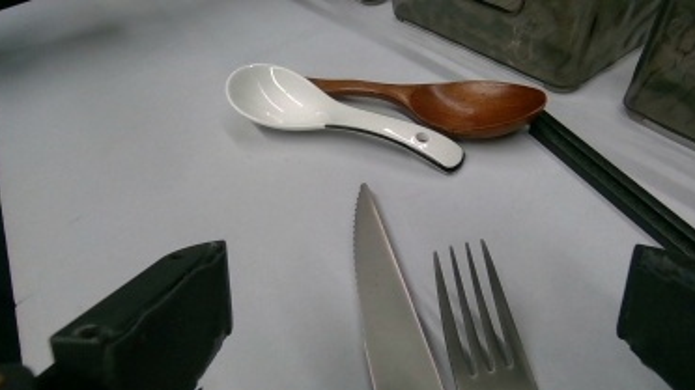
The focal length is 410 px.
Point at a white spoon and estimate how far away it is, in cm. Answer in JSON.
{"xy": [271, 94], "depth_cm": 22.3}
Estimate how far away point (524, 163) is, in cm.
18.2
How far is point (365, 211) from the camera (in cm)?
17.4
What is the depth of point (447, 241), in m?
0.161
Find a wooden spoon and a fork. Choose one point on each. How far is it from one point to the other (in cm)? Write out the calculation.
Wooden spoon: pixel (471, 109), depth ≈ 19.0 cm
Fork: pixel (494, 379), depth ≈ 12.4 cm
Difference across the image ≈ 10.2 cm
Depth difference = 19.0 - 12.4 = 6.6 cm
Total distance = sqrt(difference across the image^2 + depth difference^2) = sqrt(10.2^2 + 6.6^2) = 12.1 cm
